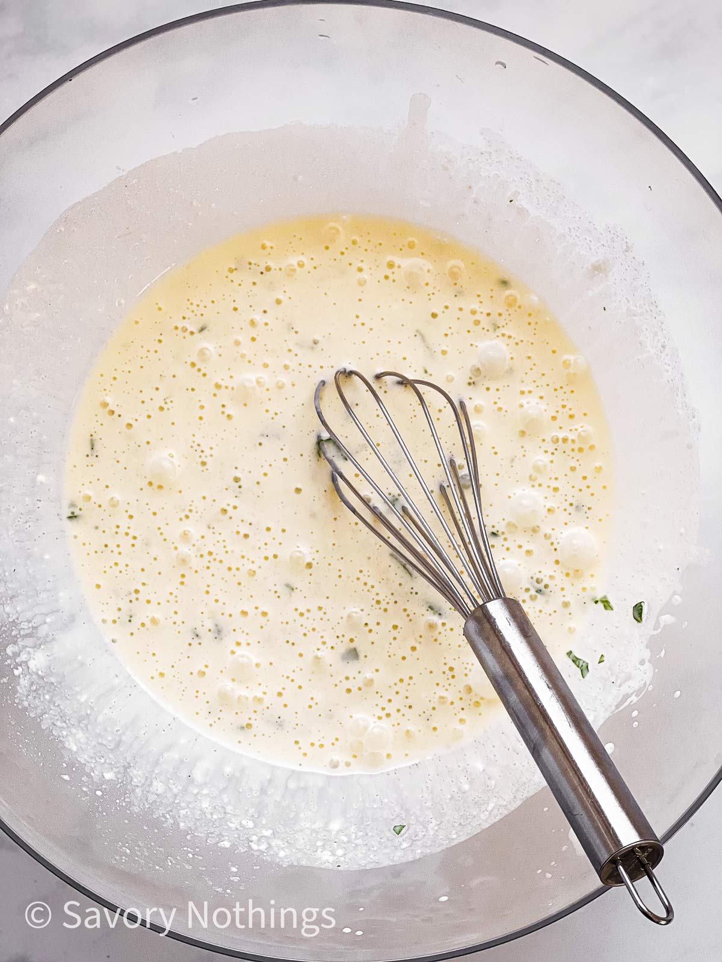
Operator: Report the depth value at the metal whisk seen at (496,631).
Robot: 394 mm
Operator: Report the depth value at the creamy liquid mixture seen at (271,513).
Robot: 480 mm
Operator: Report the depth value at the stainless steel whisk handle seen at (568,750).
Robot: 370 mm
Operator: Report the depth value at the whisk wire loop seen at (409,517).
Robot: 449 mm
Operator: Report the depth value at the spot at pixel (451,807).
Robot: 467 mm
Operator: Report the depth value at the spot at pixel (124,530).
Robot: 485 mm
